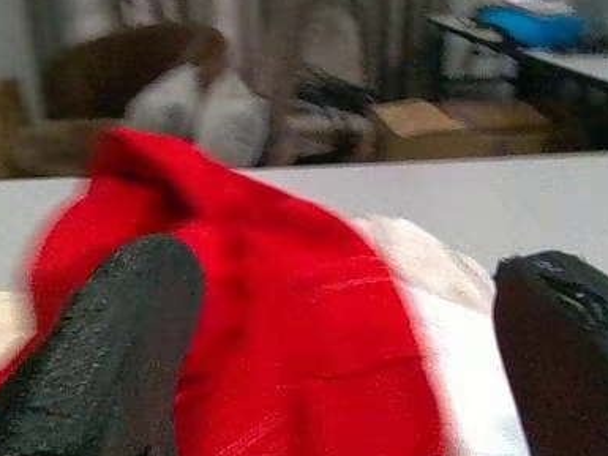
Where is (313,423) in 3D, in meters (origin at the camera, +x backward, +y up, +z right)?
(-0.195, -0.059, 0.003)

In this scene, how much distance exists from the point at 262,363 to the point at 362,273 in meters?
0.06

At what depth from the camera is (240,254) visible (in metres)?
0.25

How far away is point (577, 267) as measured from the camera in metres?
0.09

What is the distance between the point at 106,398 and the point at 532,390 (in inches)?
2.23

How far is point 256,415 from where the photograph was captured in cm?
19.1

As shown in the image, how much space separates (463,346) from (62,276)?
148 mm

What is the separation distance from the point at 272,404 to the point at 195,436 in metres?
0.03

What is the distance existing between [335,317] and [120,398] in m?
0.17

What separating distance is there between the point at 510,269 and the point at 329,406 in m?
0.12

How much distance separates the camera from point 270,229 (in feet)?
0.93

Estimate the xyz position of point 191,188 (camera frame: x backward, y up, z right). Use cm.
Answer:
(-27.7, 1.7, -4.9)

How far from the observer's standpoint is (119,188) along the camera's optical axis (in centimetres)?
28.5

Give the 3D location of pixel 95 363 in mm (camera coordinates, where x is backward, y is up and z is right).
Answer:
(-67, -14, -22)

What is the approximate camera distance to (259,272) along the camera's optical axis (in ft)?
0.79

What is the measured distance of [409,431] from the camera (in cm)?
19.4

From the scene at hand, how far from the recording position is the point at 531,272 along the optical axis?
91 mm

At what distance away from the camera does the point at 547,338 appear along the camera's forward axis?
0.08 meters
